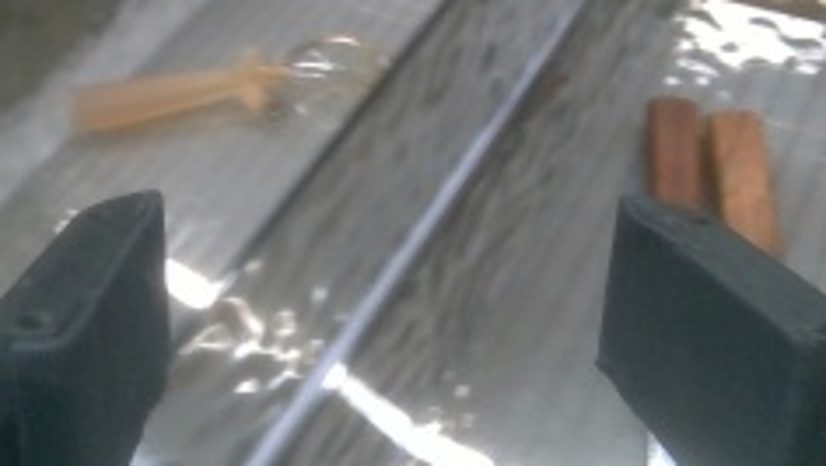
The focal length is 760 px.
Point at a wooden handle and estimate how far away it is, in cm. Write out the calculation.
Position in the image: (736, 141)
Endpoints: (714, 189), (772, 179)
Apparent span = sqrt((772 - 714)^2 + (189 - 179)^2) = 59 px
True span: about 1.8 cm
Distance = focal length * true span / apparent span = 760 * 1.8 / 59 = 23.2 cm
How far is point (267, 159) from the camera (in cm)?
29.3
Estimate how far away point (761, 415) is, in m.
0.071
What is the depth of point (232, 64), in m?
0.302
